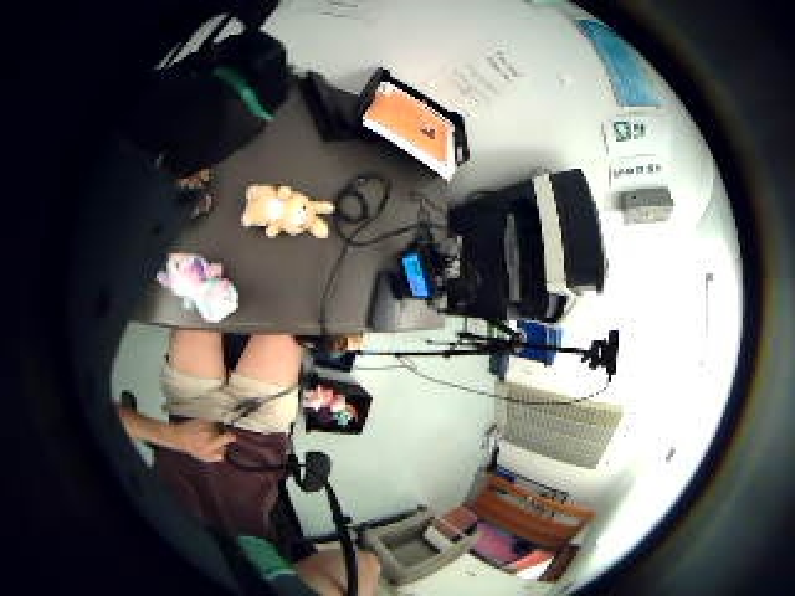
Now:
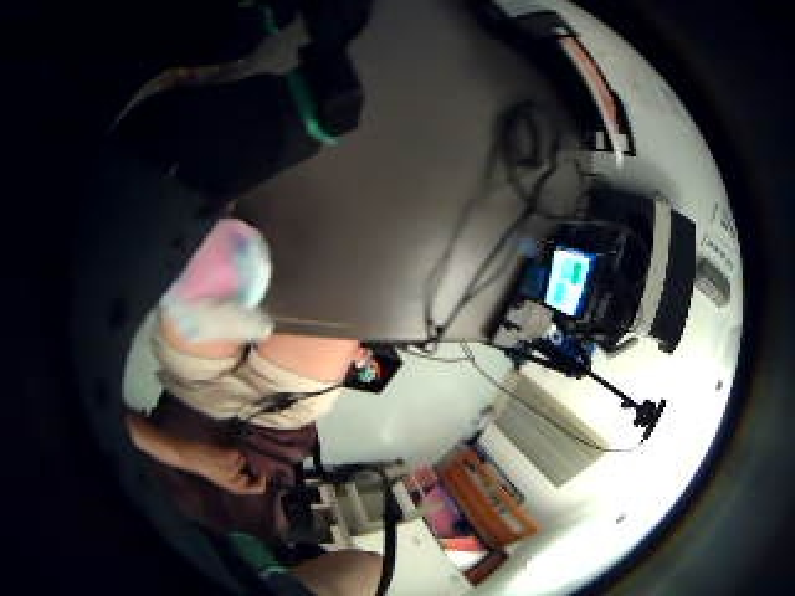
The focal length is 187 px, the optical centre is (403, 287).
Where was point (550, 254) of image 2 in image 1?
[402, 264]
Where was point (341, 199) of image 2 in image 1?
[262, 270]
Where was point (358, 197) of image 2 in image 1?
[269, 267]
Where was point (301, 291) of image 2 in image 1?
[252, 311]
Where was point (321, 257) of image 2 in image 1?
[258, 294]
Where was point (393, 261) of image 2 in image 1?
[290, 291]
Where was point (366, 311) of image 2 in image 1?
[283, 318]
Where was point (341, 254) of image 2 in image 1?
[266, 292]
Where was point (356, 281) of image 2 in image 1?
[275, 303]
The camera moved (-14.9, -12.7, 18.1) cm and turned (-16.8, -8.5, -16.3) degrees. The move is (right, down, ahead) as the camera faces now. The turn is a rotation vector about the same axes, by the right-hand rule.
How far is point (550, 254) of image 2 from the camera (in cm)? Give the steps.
Same point in image 1: (402, 264)
Lens distortion: too large to triangulate
Depth ~ 27.5 cm
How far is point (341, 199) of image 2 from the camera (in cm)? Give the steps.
Same point in image 1: (262, 270)
Lens distortion: too large to triangulate
Depth ~ 13.9 cm
